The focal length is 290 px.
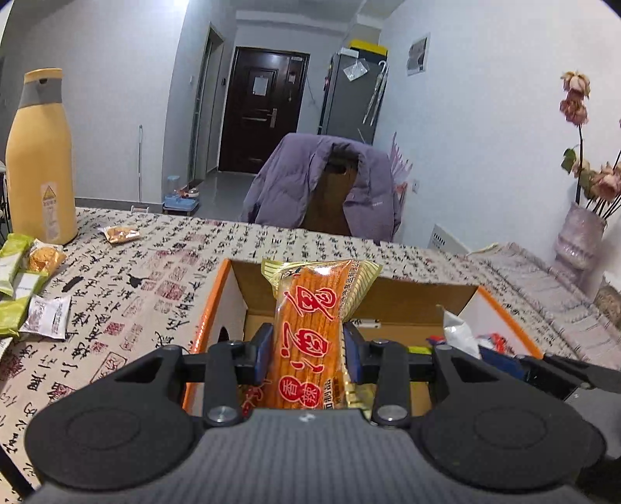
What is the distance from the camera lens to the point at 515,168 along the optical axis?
0.90 metres

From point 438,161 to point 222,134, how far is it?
3.64 meters

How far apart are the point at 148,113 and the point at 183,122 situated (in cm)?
55.2

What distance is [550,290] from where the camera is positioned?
20.29 inches

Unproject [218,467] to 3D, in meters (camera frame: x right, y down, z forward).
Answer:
(-0.016, 0.038, 0.041)

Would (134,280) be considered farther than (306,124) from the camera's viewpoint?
No

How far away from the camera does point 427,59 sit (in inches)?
63.36

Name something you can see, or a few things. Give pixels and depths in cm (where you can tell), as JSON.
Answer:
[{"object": "orange snack packet", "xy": [306, 341], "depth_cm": 13.5}, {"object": "open cardboard box", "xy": [419, 300], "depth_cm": 34.6}, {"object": "tall yellow bottle", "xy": [39, 163]}]

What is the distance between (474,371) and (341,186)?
1.08 metres

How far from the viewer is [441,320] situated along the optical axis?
36.7 centimetres

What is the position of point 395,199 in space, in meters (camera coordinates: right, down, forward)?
(0.366, -0.248, 1.166)

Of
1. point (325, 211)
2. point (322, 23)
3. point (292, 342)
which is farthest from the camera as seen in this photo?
point (322, 23)

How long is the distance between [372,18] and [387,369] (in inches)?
155.55

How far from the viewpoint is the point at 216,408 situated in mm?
61

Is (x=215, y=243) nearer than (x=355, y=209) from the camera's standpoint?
Yes

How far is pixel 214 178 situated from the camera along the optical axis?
387.3 centimetres

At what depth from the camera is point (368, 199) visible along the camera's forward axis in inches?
43.59

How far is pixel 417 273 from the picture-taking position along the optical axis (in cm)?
51.6
